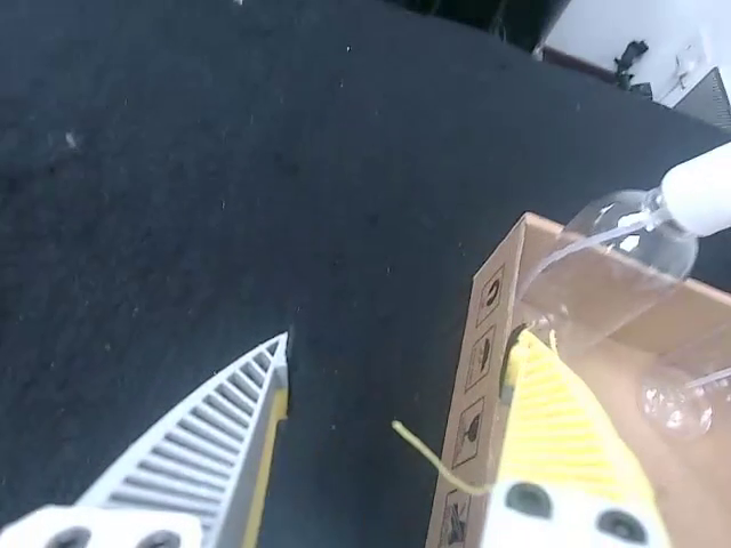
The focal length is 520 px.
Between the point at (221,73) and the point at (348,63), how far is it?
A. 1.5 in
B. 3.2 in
B.
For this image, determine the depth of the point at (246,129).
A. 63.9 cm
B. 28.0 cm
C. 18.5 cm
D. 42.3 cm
B.
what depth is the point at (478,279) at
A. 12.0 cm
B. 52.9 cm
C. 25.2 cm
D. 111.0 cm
C.
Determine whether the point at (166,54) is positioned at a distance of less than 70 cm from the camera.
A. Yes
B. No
A.
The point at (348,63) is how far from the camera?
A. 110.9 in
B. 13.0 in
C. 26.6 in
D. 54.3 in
B.
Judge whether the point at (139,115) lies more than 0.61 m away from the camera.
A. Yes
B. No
B.
